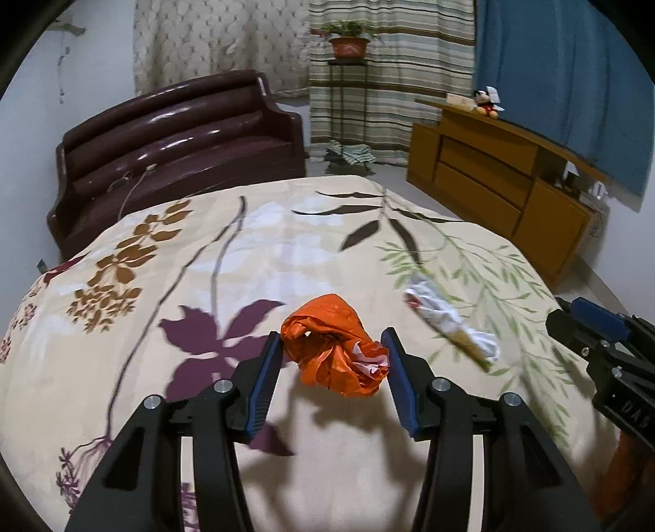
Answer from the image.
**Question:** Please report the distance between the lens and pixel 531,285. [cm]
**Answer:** About 20.2 centimetres from the camera.

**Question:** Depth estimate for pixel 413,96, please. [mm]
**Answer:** Its depth is about 1584 millimetres.

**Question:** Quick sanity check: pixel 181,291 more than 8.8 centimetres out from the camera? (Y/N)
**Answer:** Y

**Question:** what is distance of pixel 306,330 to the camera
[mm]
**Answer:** Approximately 109 millimetres.

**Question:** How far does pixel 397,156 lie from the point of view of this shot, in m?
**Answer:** I'd estimate 2.013 metres.

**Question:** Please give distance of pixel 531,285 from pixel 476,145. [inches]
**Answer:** Around 50.3 inches.

